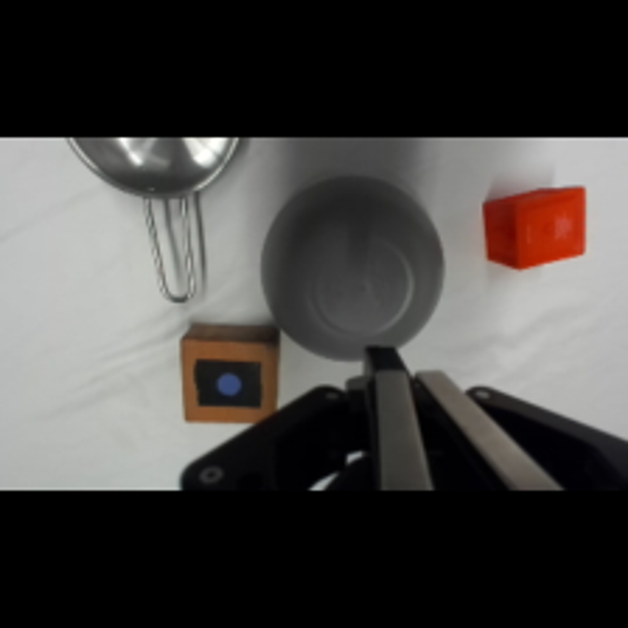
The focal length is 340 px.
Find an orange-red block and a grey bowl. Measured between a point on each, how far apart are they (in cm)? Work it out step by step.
Orange-red block: at (539, 228), depth ≈ 28.8 cm
Grey bowl: at (351, 264), depth ≈ 27.6 cm
Difference in the image plane ≈ 16.4 cm
Depth difference = 28.8 − 27.6 = 1.2 cm
Distance = √(difference in the image plane² + depth difference²) = √(16.4² + 1.2²) = 16.4 cm
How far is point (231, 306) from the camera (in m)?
0.344
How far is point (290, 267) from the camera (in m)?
0.284
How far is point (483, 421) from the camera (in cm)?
9.0
